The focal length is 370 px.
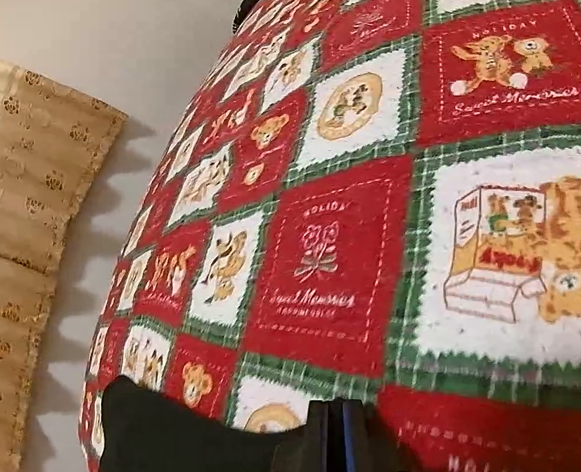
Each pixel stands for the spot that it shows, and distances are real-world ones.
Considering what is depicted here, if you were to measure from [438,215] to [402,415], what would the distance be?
64mm

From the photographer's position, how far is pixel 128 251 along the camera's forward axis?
499 millimetres

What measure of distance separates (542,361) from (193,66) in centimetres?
192.2

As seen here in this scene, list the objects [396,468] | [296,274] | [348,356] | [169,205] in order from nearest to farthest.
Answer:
1. [396,468]
2. [348,356]
3. [296,274]
4. [169,205]

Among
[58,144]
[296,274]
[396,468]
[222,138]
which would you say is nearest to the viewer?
[396,468]

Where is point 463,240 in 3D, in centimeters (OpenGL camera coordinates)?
(5.1, 0.0, -9.9)

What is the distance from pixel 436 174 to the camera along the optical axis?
4.66 inches

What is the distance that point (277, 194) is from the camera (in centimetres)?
19.8

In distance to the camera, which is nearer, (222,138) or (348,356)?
(348,356)

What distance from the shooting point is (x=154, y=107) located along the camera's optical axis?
4.987ft

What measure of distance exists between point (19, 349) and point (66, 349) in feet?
0.668

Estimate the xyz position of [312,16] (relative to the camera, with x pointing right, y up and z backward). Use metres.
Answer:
(0.015, 0.223, -0.317)

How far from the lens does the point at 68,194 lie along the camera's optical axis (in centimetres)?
120.0

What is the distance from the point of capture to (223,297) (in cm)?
19.8

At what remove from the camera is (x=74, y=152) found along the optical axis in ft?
3.993

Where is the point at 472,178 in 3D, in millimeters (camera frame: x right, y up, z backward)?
(57, 21, -106)

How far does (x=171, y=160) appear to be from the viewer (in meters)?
0.504

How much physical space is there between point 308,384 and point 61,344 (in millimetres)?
1405

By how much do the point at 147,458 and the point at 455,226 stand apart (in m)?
0.190

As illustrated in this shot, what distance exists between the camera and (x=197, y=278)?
23.9 cm

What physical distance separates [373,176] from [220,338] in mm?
112

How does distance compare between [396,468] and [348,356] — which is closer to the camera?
[396,468]

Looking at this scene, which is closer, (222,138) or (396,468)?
(396,468)
